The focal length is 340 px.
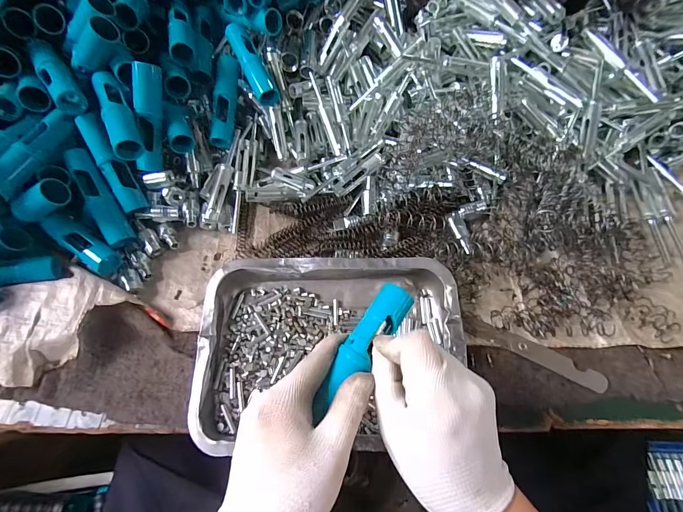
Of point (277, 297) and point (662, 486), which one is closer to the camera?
point (277, 297)

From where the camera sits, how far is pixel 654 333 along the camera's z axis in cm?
34.3

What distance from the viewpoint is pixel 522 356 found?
34.8cm

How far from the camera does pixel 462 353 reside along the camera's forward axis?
33.0 centimetres

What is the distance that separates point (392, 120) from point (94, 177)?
377 mm

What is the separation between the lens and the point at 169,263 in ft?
1.421

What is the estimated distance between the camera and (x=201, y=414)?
317 mm

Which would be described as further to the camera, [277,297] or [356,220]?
[356,220]

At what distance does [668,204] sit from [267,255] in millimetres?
486

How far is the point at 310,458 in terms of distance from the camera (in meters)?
0.207

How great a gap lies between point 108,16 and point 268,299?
0.361 meters

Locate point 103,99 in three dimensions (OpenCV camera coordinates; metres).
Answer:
(-0.275, -0.181, 0.397)

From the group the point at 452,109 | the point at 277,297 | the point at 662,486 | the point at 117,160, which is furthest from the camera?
the point at 662,486

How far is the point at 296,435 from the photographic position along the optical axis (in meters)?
0.215

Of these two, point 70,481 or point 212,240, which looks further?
point 70,481

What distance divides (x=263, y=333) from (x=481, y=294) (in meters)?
0.242

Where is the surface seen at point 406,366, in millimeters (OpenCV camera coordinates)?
(42, 72, 222)

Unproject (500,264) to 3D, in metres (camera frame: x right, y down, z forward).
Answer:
(0.183, 0.009, 0.396)

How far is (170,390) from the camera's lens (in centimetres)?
35.3

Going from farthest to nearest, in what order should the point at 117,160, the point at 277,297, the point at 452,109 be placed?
1. the point at 452,109
2. the point at 117,160
3. the point at 277,297

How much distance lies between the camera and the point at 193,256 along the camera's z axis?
436 millimetres

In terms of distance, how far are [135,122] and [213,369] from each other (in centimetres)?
30.1

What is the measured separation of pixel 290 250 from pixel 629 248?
0.392 meters
